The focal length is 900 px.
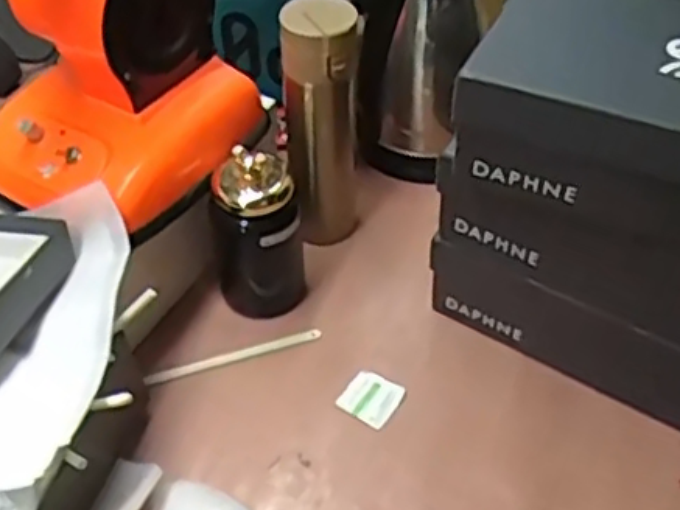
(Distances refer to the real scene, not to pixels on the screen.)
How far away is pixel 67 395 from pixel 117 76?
244 mm

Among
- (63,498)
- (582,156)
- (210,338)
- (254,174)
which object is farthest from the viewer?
(210,338)

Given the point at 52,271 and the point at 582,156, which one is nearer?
the point at 582,156

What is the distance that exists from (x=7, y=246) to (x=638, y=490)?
51.9 centimetres

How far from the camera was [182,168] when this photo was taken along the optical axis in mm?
731

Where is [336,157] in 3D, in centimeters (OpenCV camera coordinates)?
(-0.3, -9.1, 83.8)

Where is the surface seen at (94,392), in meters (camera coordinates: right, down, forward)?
(-0.167, 0.094, 0.610)

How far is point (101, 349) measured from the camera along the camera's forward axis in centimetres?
63.1

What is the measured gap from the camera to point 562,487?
70.1 centimetres

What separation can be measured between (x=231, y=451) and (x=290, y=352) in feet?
0.353

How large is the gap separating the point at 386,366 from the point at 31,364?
0.296 meters

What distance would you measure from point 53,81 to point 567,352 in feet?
1.564

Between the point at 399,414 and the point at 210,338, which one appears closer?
the point at 399,414

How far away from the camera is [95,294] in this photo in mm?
663

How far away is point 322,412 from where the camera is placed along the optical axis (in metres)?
0.746

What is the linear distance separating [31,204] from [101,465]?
0.719ft

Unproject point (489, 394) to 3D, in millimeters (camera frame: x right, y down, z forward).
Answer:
(125, 116, 758)

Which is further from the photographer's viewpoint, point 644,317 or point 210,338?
point 210,338

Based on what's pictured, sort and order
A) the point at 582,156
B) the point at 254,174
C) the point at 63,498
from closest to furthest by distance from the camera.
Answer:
the point at 582,156, the point at 63,498, the point at 254,174

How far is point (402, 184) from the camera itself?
920 mm

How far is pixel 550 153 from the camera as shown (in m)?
0.589

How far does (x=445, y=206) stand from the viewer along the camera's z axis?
0.717 meters

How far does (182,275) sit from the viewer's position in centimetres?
80.9
